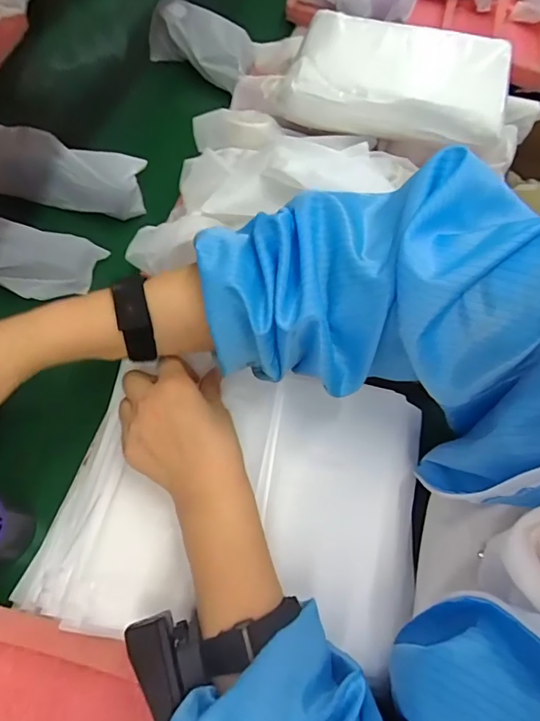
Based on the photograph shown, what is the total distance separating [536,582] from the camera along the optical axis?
0.224 metres

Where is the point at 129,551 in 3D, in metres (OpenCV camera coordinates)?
(-0.103, 0.139, 0.333)

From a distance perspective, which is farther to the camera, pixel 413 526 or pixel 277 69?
pixel 277 69

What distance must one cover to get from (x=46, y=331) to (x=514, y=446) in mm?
305

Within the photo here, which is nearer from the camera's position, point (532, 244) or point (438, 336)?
point (532, 244)

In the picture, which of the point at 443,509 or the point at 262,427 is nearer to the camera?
the point at 443,509

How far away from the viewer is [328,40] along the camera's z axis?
1.630ft

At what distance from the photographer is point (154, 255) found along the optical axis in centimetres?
42.1

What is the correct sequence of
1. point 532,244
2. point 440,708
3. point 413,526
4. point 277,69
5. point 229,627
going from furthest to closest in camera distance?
point 277,69 → point 413,526 → point 229,627 → point 532,244 → point 440,708

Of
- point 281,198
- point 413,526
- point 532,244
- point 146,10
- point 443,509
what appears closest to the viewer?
point 532,244

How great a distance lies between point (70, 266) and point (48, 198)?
0.116 metres

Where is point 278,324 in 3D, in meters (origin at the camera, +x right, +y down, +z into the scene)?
(0.006, -0.024, 0.305)

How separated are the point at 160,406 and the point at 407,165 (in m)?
0.392

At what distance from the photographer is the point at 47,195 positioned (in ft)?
1.714

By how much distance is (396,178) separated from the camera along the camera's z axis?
1.652ft

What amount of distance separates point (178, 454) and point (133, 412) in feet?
0.179

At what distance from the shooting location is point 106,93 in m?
0.721

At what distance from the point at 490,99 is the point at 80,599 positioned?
0.589 meters

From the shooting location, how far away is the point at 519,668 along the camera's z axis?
0.210 m

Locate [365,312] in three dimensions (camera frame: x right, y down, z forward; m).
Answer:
(0.064, -0.032, 0.305)

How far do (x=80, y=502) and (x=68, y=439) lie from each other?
204 mm

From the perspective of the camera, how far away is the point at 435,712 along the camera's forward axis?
0.212 m

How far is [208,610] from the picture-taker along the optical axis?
0.936 ft
